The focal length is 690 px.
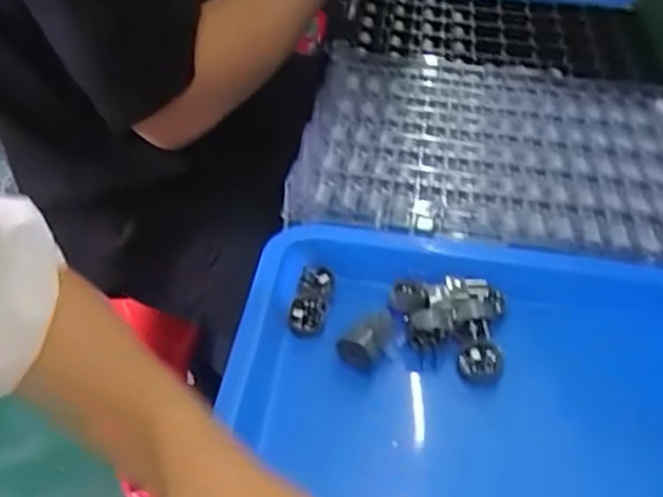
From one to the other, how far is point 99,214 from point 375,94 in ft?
1.04

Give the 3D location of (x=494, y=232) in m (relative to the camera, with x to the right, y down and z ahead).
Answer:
(0.115, -0.011, 0.490)

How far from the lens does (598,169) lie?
1.843 feet

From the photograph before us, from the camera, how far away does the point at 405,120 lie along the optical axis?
59.4 centimetres

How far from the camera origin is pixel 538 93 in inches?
24.86

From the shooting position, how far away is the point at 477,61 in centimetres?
70.2

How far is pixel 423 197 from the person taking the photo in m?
0.53

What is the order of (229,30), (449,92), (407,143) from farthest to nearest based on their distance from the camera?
1. (229,30)
2. (449,92)
3. (407,143)

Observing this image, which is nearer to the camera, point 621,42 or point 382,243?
point 382,243

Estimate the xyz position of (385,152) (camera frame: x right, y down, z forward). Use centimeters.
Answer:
(4.4, -7.7, 56.0)

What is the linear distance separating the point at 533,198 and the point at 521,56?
252 millimetres

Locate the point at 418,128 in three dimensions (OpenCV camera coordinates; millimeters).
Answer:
(74, -103, 591)

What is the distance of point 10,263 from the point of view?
35.1 centimetres

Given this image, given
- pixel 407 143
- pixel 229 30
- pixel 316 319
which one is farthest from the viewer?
pixel 229 30

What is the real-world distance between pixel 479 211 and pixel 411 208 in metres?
0.05

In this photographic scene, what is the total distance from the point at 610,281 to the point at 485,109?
0.20 m

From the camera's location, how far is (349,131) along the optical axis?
22.94 inches

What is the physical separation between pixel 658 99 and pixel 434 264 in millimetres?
303

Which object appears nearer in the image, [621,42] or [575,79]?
[575,79]

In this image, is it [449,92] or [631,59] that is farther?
[631,59]

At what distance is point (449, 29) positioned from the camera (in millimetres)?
766

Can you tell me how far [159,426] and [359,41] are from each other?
0.54 meters

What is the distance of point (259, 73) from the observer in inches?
39.52
